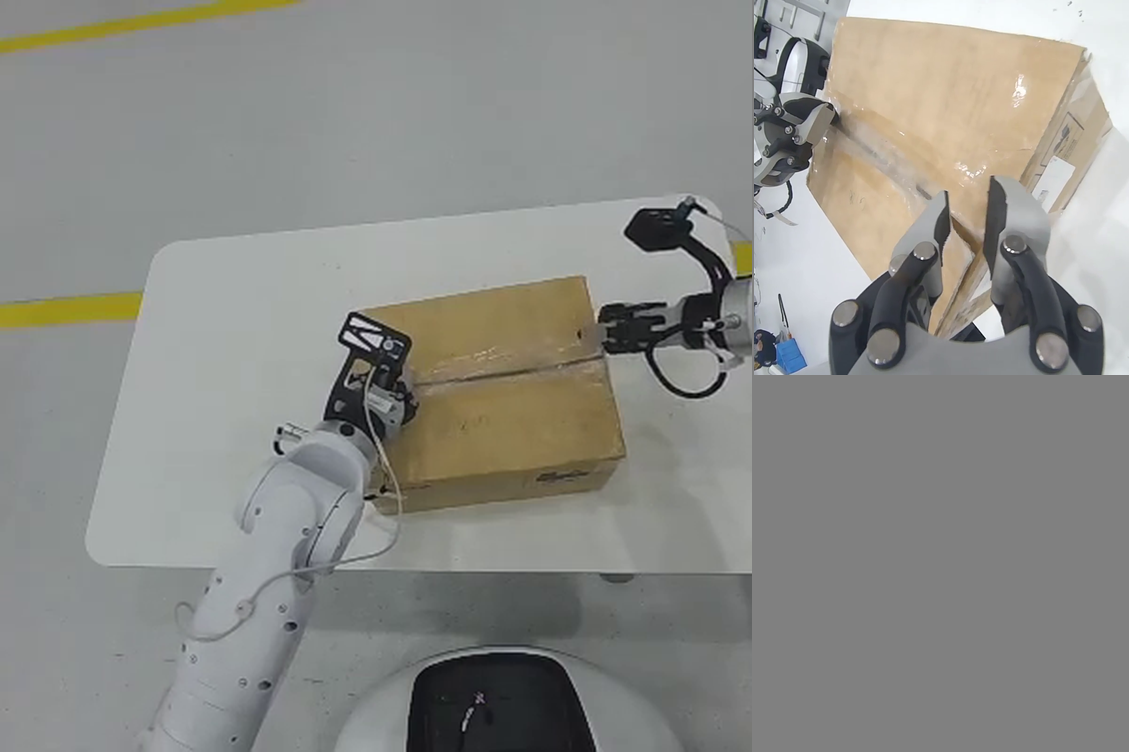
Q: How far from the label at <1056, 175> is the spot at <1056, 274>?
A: 6.5 in
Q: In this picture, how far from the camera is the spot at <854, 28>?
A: 9.9 in
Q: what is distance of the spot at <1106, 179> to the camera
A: 8.4 in
